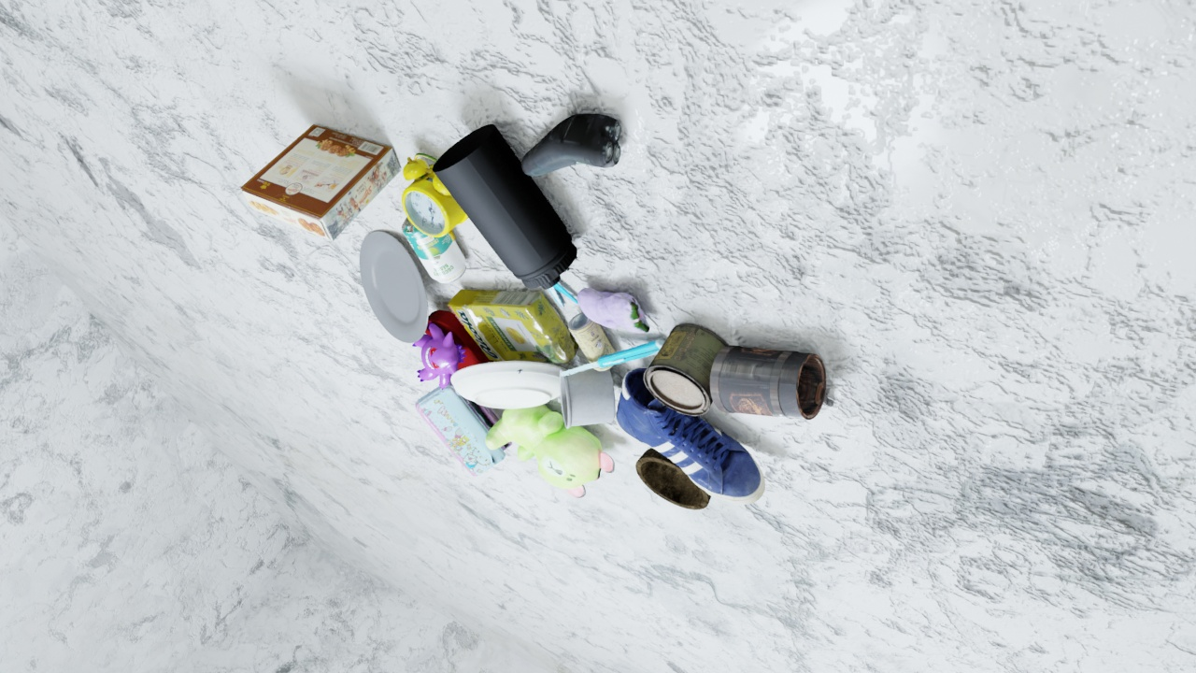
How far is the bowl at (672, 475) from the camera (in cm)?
127.7
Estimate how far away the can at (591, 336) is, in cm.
115.8
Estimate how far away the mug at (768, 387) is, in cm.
99.4
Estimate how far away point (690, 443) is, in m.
1.096
